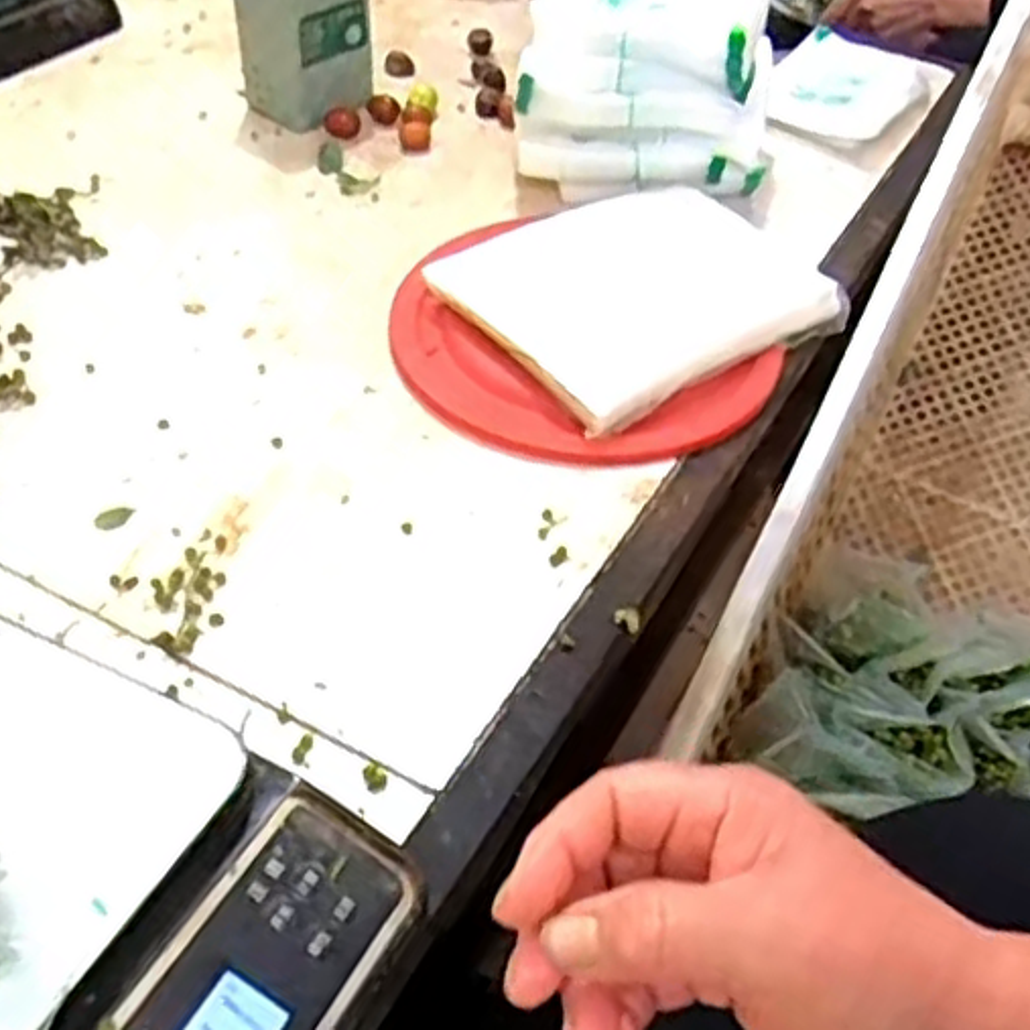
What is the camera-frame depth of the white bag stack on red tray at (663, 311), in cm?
68.6
